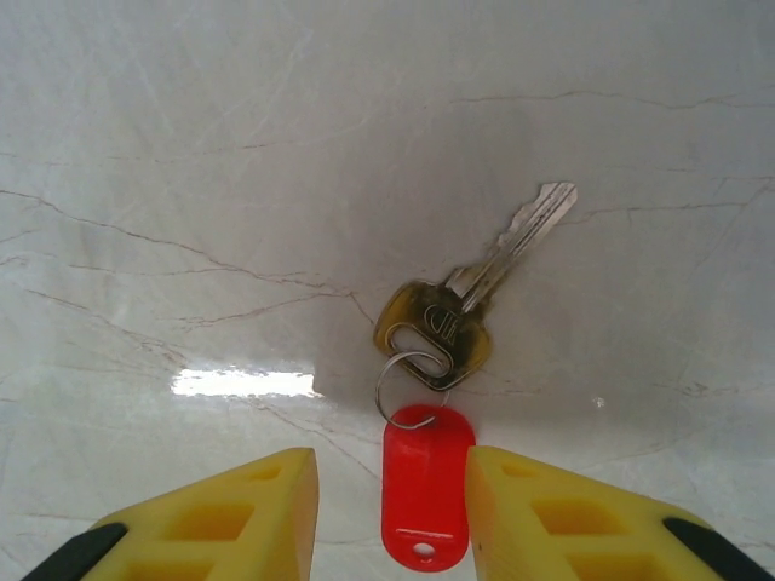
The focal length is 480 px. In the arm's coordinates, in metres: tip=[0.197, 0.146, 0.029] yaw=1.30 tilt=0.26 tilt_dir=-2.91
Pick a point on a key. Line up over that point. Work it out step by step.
Key: pixel (445, 314)
Where the gripper would land: (399, 421)
Error right in the picture: about 0.010 m
Error up in the picture: about 0.027 m
Picture right, in the arm's axes = (cos(yaw), sin(yaw)) = (cos(1.30), sin(1.30)) = (0.267, 0.964)
Picture up, in the arm's axes = (-sin(yaw), cos(yaw)) = (-0.964, 0.267)
Move = error right * picture right + error up * picture up = 0.010 * (0.267, 0.964) + 0.027 * (-0.964, 0.267) = (-0.023, 0.017) m
New position = tip + move = (0.197, 0.146) + (-0.023, 0.017) = (0.174, 0.163) m
Distance to move = sqrt((-0.023)^2 + 0.017^2) = 0.029 m
Lined up already (within 0.02 m)? 0.029 >= 0.02, so no
